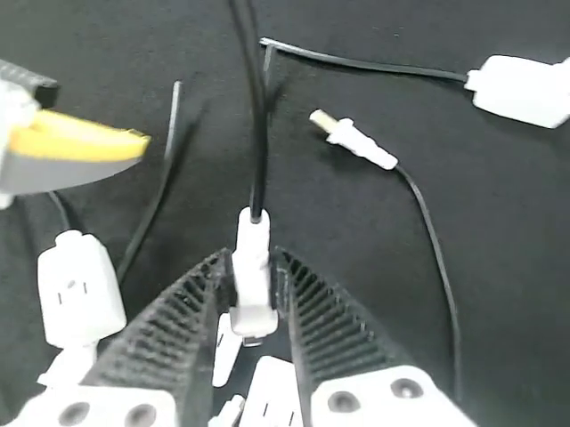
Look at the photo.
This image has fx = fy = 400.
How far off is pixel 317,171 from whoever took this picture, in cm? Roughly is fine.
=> About 23 centimeters
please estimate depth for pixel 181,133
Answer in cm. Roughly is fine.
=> About 23 centimeters
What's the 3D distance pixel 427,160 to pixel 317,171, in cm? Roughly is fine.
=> About 6 centimeters
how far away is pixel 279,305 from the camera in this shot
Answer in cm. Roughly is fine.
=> About 12 centimeters
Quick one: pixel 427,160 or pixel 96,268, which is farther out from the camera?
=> Pixel 427,160
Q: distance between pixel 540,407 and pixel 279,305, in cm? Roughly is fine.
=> About 16 centimeters
